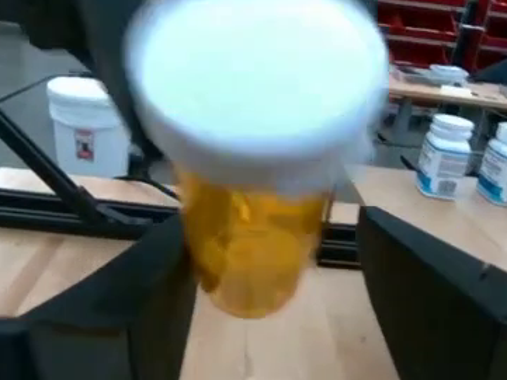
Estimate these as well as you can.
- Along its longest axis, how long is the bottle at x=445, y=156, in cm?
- Best guess, 8.5 cm.
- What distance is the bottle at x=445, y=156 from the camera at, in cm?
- Looks like 46.5 cm.
